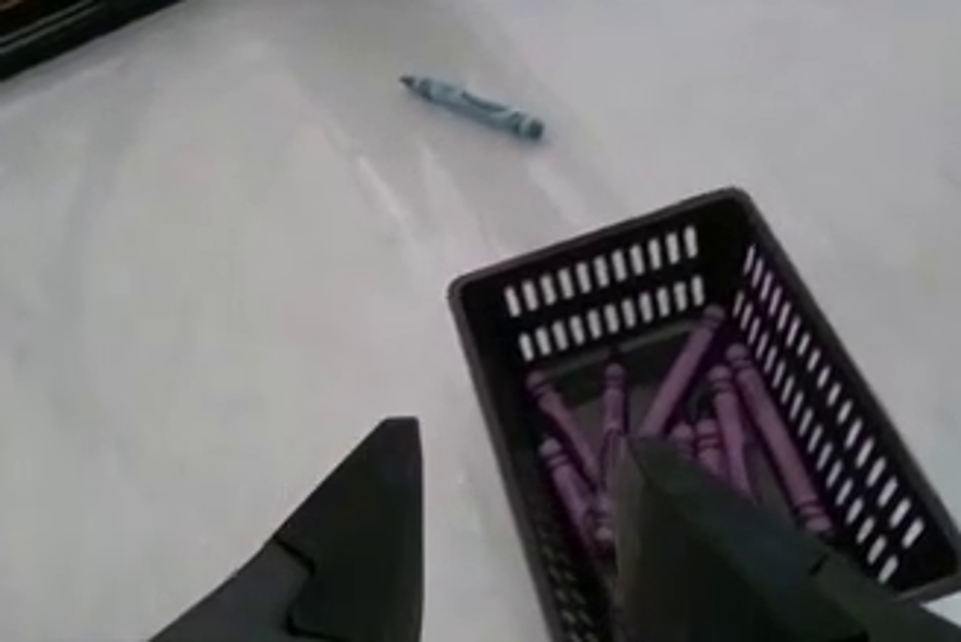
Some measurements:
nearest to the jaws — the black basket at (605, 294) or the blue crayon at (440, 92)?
the black basket

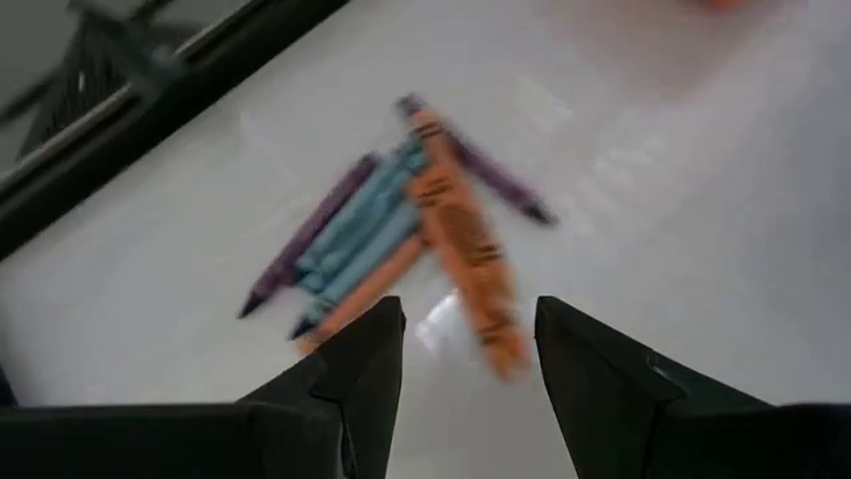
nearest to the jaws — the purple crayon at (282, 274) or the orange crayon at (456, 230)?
the orange crayon

